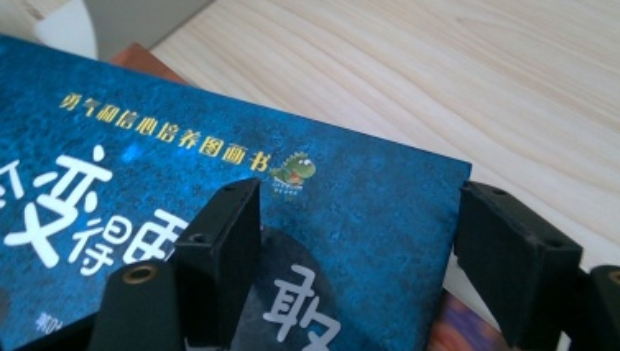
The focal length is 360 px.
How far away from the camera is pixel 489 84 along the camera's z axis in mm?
170

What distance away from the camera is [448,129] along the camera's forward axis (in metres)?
0.16

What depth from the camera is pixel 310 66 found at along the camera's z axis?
192mm

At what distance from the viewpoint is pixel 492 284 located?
0.08m

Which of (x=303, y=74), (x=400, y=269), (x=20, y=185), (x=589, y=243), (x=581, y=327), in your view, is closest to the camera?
(x=581, y=327)

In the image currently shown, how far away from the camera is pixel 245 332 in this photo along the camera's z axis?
0.09 meters

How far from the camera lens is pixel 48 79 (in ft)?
0.46

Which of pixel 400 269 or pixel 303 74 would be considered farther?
pixel 303 74

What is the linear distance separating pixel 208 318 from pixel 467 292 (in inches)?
3.48

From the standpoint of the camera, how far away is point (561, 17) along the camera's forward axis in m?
0.18

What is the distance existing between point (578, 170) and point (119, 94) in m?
0.18

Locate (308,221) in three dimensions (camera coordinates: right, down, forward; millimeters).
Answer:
(0, 12, 96)

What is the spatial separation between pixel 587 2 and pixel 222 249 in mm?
228

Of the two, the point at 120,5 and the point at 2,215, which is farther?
the point at 120,5

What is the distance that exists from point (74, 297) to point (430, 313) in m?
0.09

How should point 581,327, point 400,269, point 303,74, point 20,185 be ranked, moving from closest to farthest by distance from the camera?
point 581,327 < point 400,269 < point 20,185 < point 303,74

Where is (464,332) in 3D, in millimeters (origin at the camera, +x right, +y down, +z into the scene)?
(43, 44, 97)

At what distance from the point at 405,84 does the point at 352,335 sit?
0.13 m

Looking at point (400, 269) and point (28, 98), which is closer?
point (400, 269)

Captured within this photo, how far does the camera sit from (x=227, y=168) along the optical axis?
0.10 metres

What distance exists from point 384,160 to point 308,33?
12.6 centimetres

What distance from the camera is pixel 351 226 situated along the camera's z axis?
0.312 ft

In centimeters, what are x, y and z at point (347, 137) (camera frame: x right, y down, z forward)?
(1.2, -1.2, 11.2)
